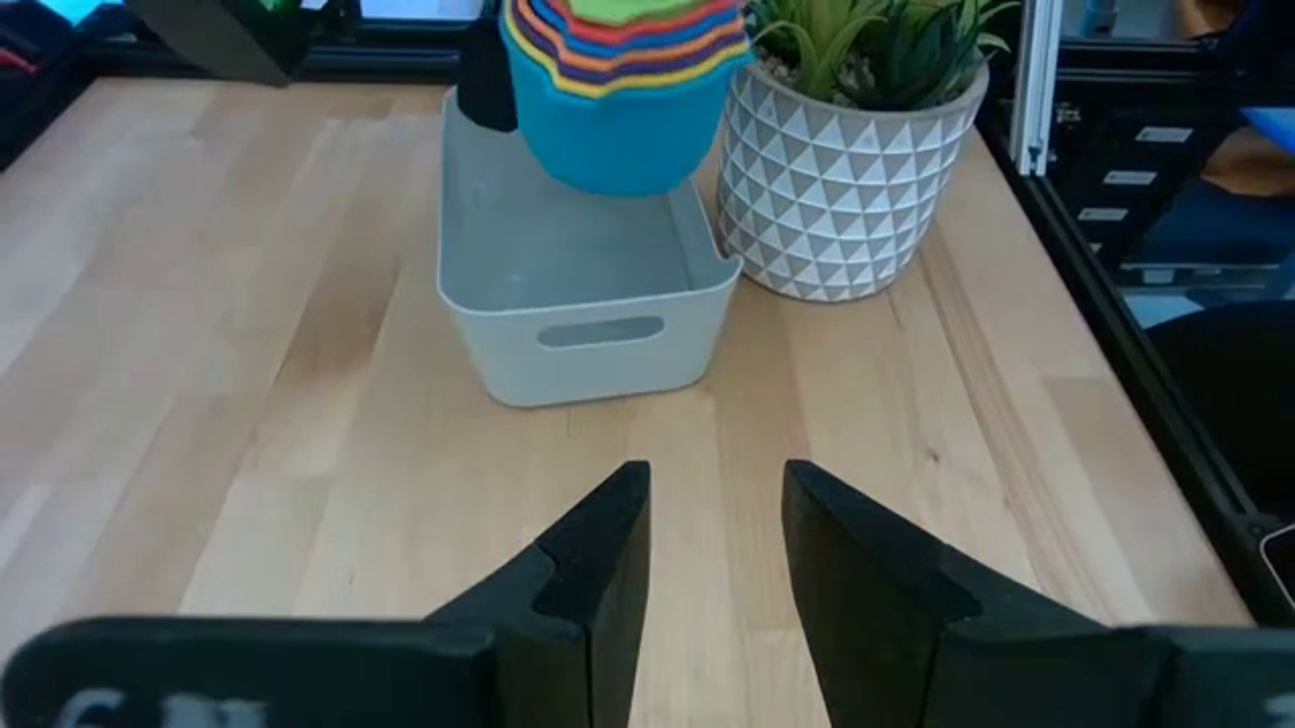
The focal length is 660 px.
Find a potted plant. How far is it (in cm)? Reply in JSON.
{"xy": [852, 108], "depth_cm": 31.7}
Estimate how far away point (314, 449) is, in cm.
32.5
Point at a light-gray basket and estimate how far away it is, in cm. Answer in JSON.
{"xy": [587, 282], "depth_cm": 39.9}
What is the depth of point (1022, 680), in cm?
4.7
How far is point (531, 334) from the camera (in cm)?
29.1
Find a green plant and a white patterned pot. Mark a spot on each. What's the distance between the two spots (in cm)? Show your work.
Green plant: pixel (887, 51), depth ~ 30.0 cm
White patterned pot: pixel (834, 172), depth ~ 32.5 cm
Offset in the image plane ~ 5.2 cm
Depth offset = 32.5 - 30.0 = 2.5 cm
Total distance = sqrt(offset in the image plane**2 + depth offset**2) = sqrt(5.2**2 + 2.5**2) = 5.8 cm
